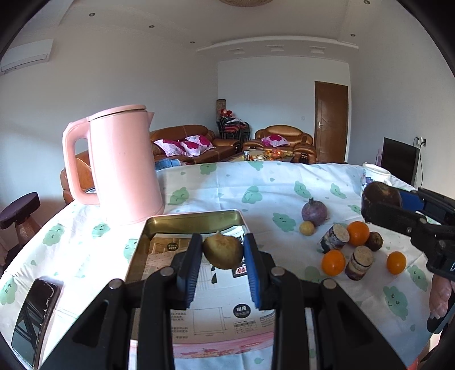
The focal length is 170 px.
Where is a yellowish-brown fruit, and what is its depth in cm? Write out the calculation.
Pixel: (222, 252)
Endpoints: (217, 268), (227, 235)
Apparent size = sqrt((227 - 217)^2 + (268 - 235)^2) = 34 px
Real size: about 2.3 cm
Depth = focal length * real size / apparent size = 170 * 2.3 / 34 = 11.5 cm
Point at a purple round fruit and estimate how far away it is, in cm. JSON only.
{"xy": [314, 212], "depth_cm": 28.3}
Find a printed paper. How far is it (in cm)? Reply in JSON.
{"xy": [210, 310], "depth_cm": 16.0}
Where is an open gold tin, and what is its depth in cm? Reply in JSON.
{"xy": [145, 242], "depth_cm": 23.1}
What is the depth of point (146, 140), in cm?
29.1
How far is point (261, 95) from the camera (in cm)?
387.2
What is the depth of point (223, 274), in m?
0.210
